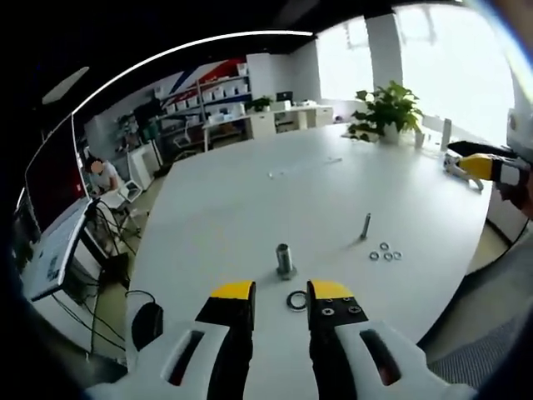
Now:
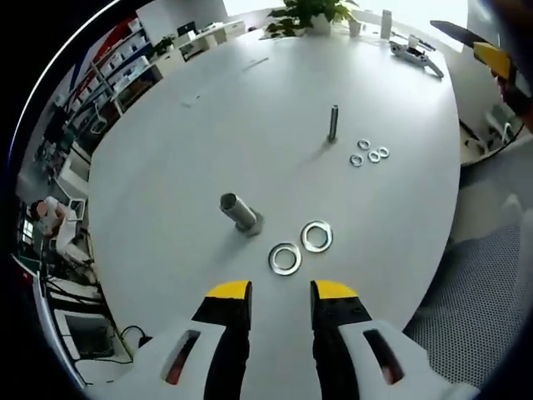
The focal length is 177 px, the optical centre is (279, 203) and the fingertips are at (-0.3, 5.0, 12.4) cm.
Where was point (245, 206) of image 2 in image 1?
[290, 257]
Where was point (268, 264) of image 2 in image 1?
[287, 301]
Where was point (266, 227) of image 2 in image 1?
[296, 278]
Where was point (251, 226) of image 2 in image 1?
[288, 271]
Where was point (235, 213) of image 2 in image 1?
[283, 256]
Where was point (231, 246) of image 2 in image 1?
[267, 280]
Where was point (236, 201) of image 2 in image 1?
[286, 249]
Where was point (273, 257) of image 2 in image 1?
[292, 298]
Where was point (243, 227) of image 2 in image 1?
[282, 270]
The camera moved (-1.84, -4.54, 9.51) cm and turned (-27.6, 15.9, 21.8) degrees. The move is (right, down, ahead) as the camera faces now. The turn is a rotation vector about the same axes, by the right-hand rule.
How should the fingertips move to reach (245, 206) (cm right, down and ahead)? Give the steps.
Match in image 1: (290, 257)
Lens distortion: too large to triangulate
Estimated depth ≈ 16.8 cm
Right of the camera = (x - centre x) * depth / focal length = (245 - 279) * 16.8 / 177 = -3.2 cm
Down from the camera = (y - centre y) * depth / focal length = (206 - 203) * 16.8 / 177 = 0.3 cm
From the fingertips = (right, down, depth) - fingertips = (-3.2, 0.3, 16.8) - (-0.3, 5.0, 12.4) = (-2.9, -4.7, 4.4) cm
Between the fingers? no
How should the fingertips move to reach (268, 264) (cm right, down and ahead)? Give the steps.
Match in image 1: (287, 301)
Lens distortion: too large to triangulate
Estimated depth ≈ 18.7 cm
Right of the camera ≈ -1.2 cm
Down from the camera ≈ 6.8 cm
From the fingertips = (right, down, depth) - fingertips = (-1.2, 6.8, 18.7) - (-0.3, 5.0, 12.4) = (-0.9, 1.8, 6.3) cm
Between the fingers? no
